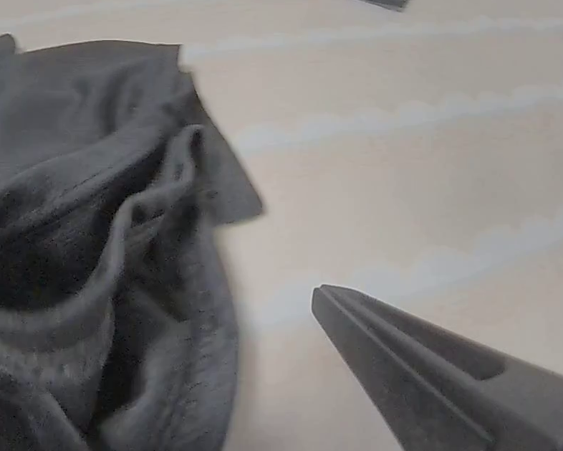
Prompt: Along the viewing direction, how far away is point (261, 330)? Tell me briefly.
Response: 4.9 in from the camera.

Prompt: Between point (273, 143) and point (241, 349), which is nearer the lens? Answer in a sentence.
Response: Point (241, 349) is closer.

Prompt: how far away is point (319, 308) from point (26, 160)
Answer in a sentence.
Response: My estimate is 4.6 in.

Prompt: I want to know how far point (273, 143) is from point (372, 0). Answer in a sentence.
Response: It comes to 6.4 in.

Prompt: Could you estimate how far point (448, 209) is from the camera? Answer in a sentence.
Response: Point (448, 209) sits about 6.3 in away.

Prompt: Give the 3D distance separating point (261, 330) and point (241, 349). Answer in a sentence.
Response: The distance is about 0.3 in.

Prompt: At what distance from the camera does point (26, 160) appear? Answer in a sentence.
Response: Its depth is about 4.8 in.

